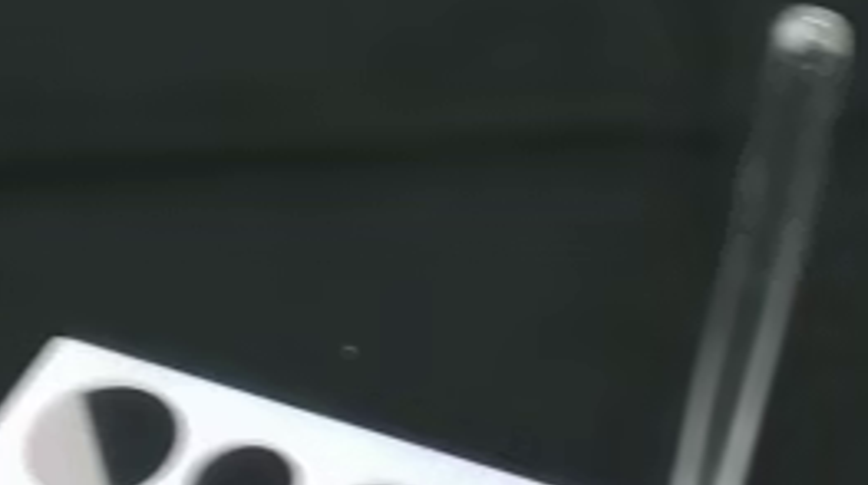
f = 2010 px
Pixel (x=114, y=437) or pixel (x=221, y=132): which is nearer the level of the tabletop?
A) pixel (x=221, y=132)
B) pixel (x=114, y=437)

A

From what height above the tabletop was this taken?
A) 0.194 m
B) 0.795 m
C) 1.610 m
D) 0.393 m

D

